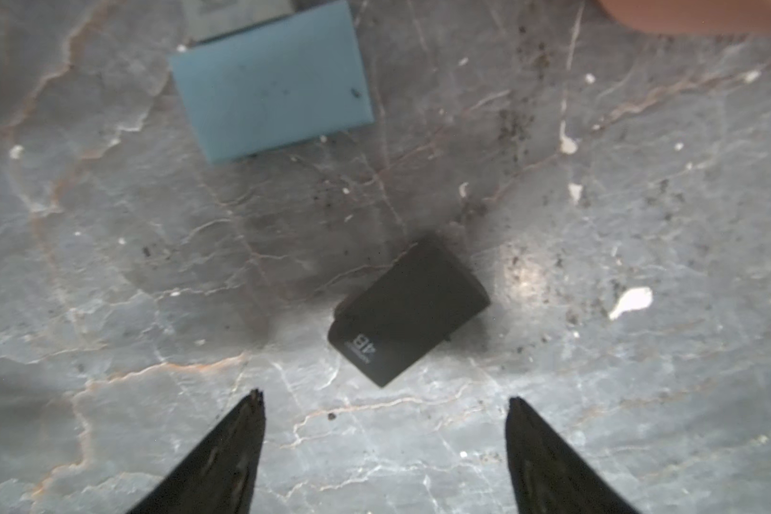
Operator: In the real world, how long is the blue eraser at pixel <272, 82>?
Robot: Roughly 4.7 cm at its longest.
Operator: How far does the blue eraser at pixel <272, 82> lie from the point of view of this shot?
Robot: I'd say 7.8 cm.
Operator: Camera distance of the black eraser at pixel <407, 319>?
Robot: I'd say 9.7 cm.
